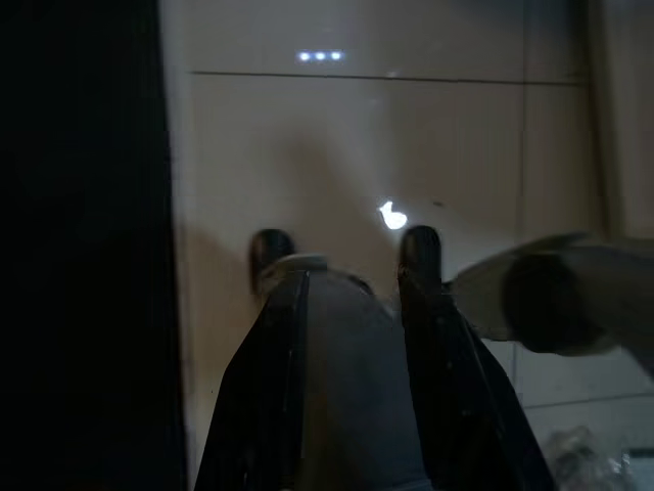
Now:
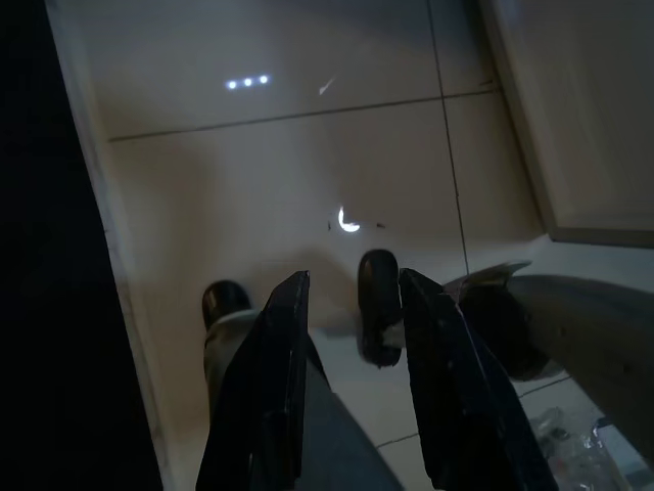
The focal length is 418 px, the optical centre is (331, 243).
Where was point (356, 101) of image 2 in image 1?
[435, 73]
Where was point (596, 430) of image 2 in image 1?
[627, 458]
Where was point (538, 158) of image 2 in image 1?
[616, 158]
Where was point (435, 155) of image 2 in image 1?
[506, 142]
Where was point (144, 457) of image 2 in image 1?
[171, 386]
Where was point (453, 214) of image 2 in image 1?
[513, 205]
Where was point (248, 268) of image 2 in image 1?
[301, 221]
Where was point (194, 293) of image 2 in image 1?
[245, 235]
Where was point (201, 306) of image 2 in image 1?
[249, 248]
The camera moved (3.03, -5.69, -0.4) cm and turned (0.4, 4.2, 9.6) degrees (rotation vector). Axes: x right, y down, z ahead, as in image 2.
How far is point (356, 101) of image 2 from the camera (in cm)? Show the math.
In image 1: (435, 73)
Lens distortion: small
With the camera's turn undone = (435, 73) rotated by (-0.4, -4.2, -9.6) degrees = (374, 66)
Parallax in y = 66 - 101 = -35 px
Pixels from centre = 66 - 243 = -177 px
Depth = (focal length · move down - pixels from centre · move ahead) / parallax = (418 · (-5.69) - (-177) · (-0.4)) / (-35) = (-2378.42 - 70.8) / (-35) = -2449.22 / (-35) = 70.0 cm
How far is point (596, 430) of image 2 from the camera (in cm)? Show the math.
In image 1: (627, 458)
Lens distortion: small
With the camera's turn undone = (627, 458) rotated by (-0.4, -4.2, -9.6) degrees = (614, 403)
Parallax in y = 403 - 430 = -27 px
Pixels from centre = 403 - 243 = 160 px
Depth = (focal length · move down - pixels from centre · move ahead) / parallax = (418 · (-5.69) - 160 · (-0.4)) / (-27) = (-2378.42 - (-64)) / (-27) = -2314.42 / (-27) = 85.7 cm
